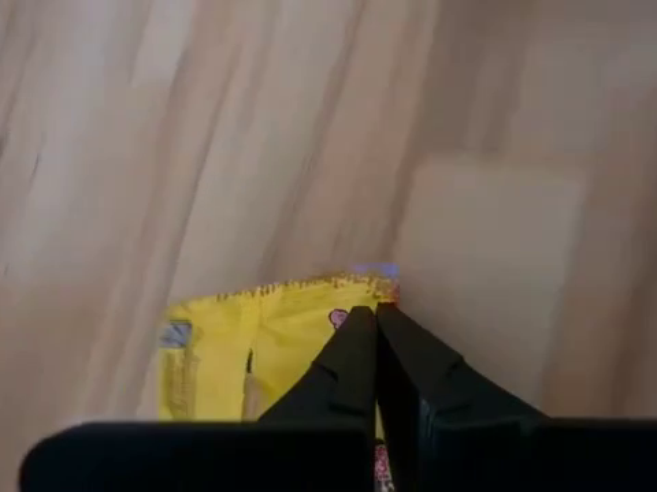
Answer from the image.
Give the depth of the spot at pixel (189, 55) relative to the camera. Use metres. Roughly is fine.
0.16
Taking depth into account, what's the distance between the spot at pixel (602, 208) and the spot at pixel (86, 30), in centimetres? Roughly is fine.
20
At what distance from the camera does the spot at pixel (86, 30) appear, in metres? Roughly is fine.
0.18
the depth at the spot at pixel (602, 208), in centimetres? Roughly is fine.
10
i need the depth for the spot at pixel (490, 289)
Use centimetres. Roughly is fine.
11
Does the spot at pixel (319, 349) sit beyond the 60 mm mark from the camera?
yes
